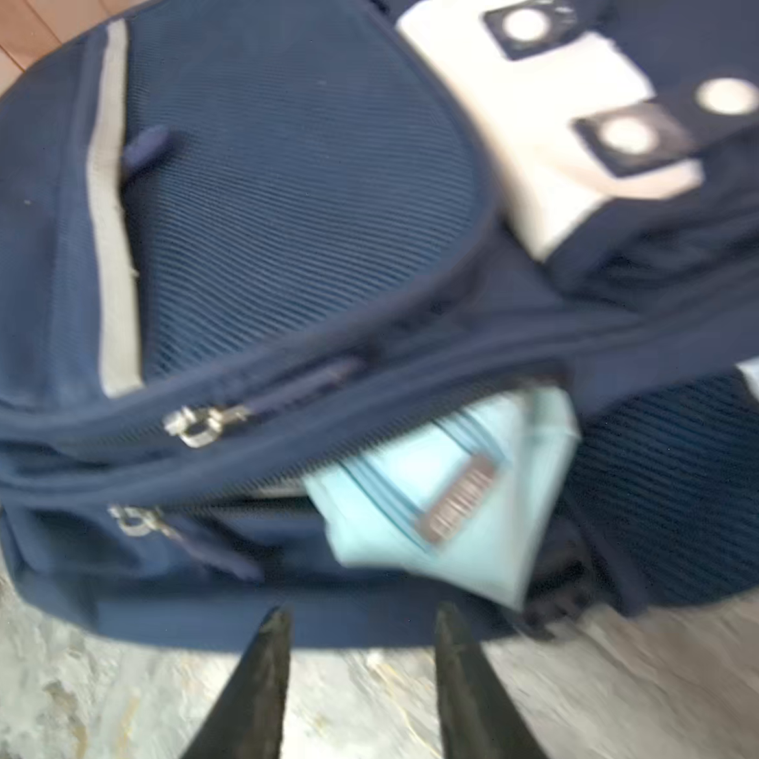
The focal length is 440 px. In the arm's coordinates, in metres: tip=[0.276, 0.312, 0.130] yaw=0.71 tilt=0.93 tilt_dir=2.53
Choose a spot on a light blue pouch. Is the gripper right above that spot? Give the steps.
Light blue pouch: at (447, 493)
Going straight down, the gripper lands at: (438, 608)
Error right in the image ≈ 0.021 m
Error up in the image ≈ 0.028 m
Image right, in the arm's axes = (cos(yaw), sin(yaw)) = (cos(0.71), sin(0.71)) = (0.758, 0.652)
Image up, in the arm's axes = (-sin(yaw), cos(yaw)) = (-0.652, 0.758)
Move = error right × image right + error up × image up = 0.021 × (0.758, 0.652) + 0.028 × (-0.652, 0.758) = (-0.002, 0.035) m
Target = tip + move = (0.276, 0.312) + (-0.002, 0.035) = (0.274, 0.347) m
Distance to move = √((-0.002)² + 0.035²) = 0.035 m
Lined up (within 0.02 m)? 0.035 ≥ 0.02, so no
